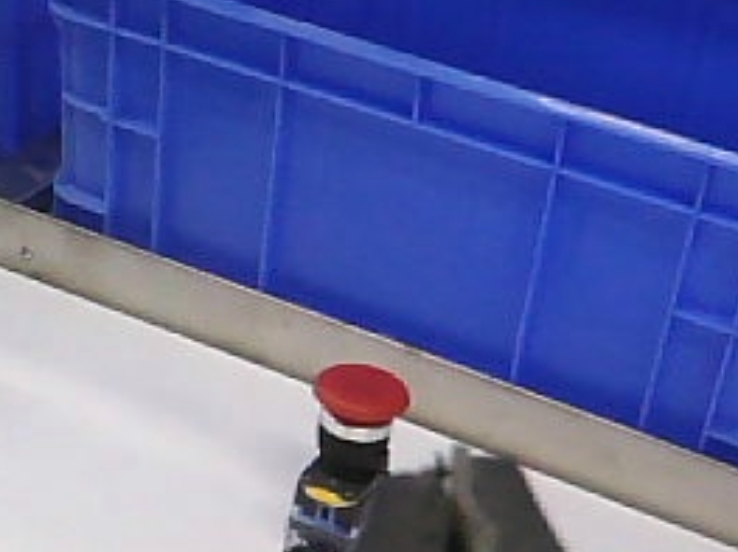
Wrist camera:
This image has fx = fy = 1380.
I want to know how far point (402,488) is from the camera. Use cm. 10.9
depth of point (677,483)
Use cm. 62.8
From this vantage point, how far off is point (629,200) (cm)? 59.0
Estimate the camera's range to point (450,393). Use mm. 665
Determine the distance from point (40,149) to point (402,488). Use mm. 733
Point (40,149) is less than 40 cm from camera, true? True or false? False.
